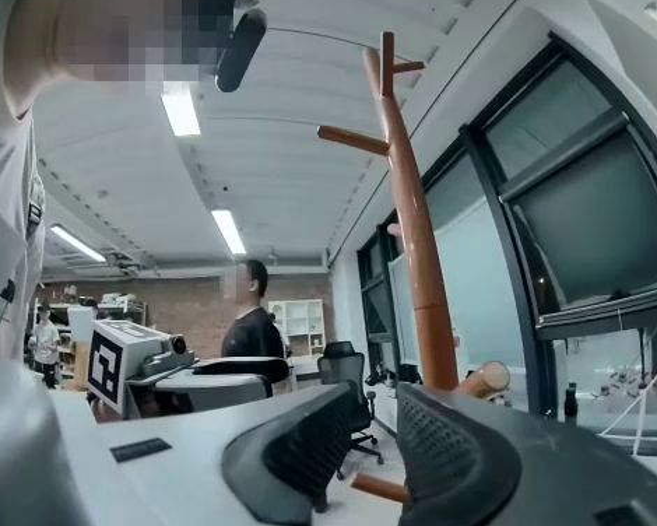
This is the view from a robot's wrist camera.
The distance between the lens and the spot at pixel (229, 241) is 9.7ft.
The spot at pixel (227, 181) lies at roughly 7.7ft from the camera.
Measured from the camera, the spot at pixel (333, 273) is 14.6ft away.
